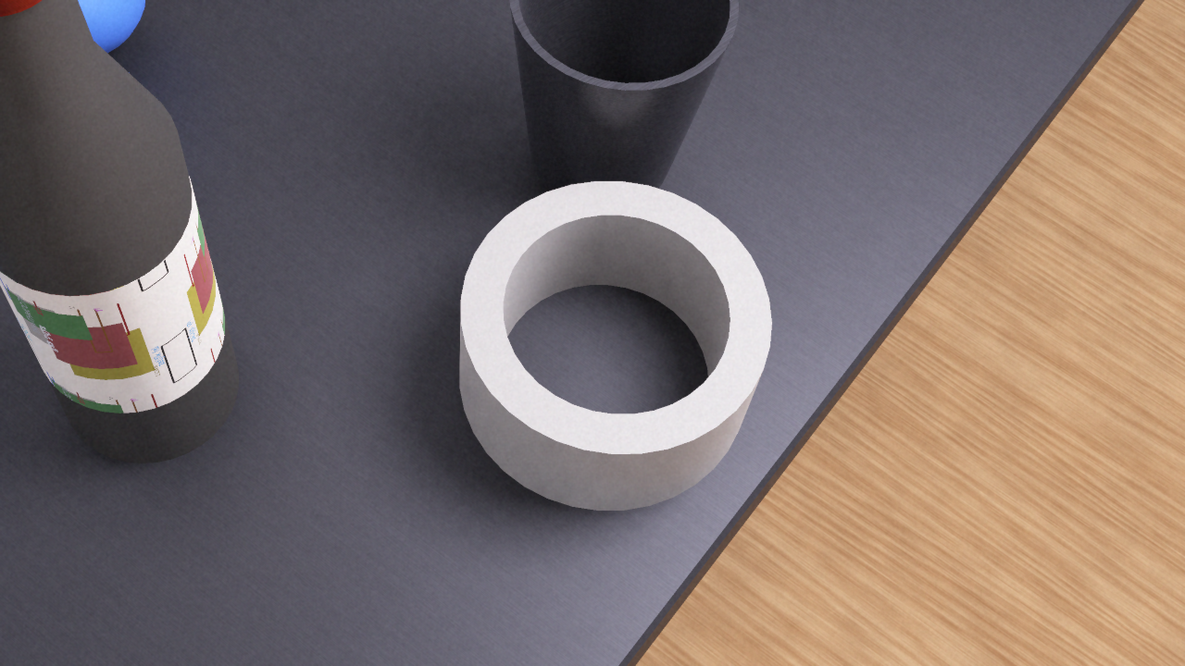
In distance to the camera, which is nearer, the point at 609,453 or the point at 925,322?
the point at 609,453

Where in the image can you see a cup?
(612, 114)

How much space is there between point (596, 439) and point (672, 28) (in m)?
0.168

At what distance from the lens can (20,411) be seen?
529 millimetres

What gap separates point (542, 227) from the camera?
0.526 metres

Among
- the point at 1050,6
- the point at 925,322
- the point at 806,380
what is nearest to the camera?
the point at 806,380

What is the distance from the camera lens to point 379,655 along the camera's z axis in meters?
0.500

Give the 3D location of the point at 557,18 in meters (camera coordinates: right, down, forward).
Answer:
(-0.013, -0.116, 0.566)

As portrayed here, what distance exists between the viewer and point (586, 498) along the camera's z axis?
52.2cm

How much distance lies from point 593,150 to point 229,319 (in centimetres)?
14.4

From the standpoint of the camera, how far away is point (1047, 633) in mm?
1266

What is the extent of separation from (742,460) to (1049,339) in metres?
0.930

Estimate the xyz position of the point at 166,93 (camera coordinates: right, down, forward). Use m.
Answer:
(-0.165, -0.093, 0.597)

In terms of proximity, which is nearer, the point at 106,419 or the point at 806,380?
the point at 106,419

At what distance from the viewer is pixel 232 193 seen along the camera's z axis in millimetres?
578

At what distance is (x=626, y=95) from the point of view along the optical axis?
0.506 m

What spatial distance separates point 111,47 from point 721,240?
0.245 metres

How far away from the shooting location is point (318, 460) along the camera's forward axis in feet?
1.740
